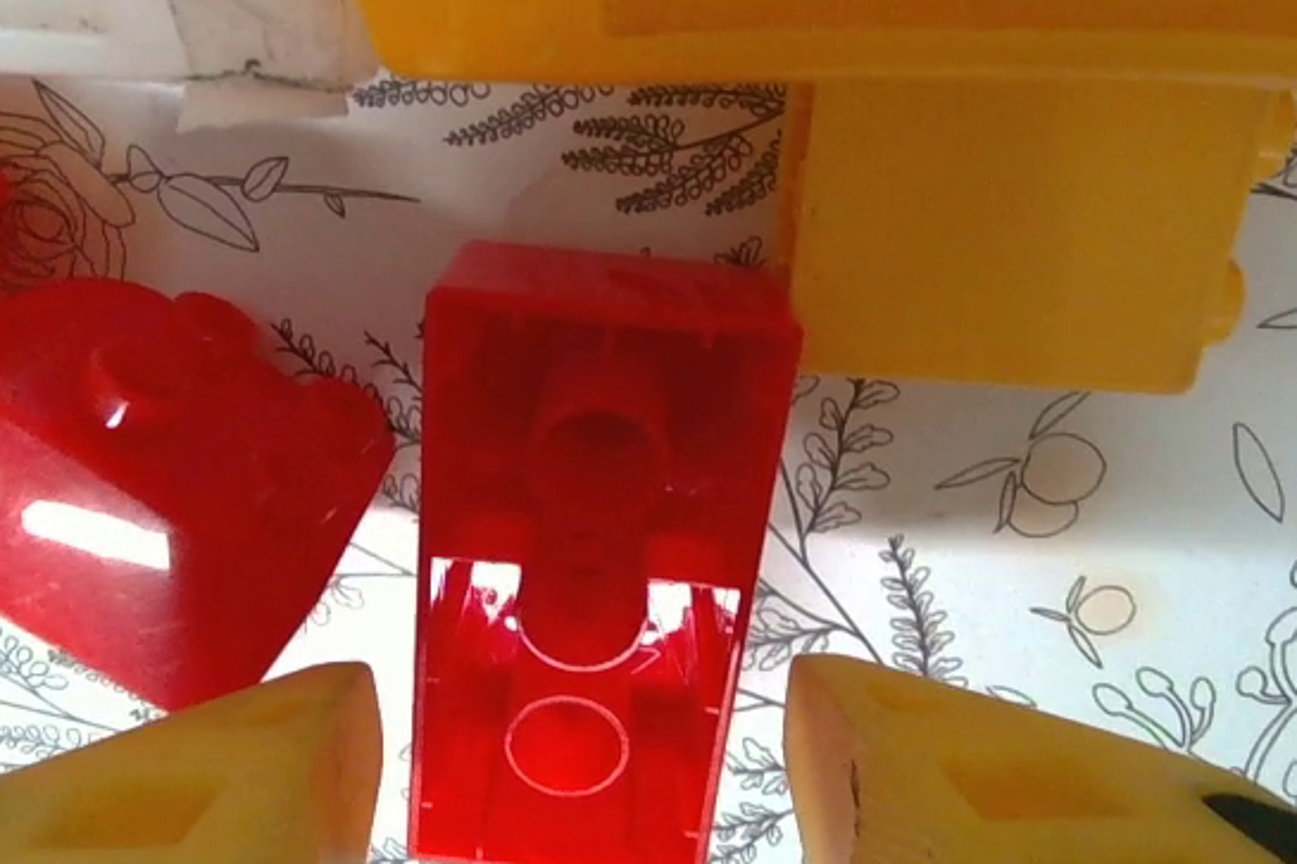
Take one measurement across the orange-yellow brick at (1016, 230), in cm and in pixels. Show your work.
Real span ≈ 3.8 cm
Endpoints: (794, 218), (1234, 242)
Span in the image = √((1234 - 794)² + (242 - 218)²) = 441 px
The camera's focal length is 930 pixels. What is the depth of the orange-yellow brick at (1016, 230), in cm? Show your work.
Depth = focal length × real span / span in the image = 930 × 3.8 / 441 = 8.0 cm
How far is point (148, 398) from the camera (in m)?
0.081
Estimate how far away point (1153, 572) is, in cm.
10.9
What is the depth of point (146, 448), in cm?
7.9
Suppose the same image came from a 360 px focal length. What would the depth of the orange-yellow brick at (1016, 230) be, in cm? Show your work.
Depth = focal length × real span / span in the image = 360 × 3.8 / 441 = 3.1 cm
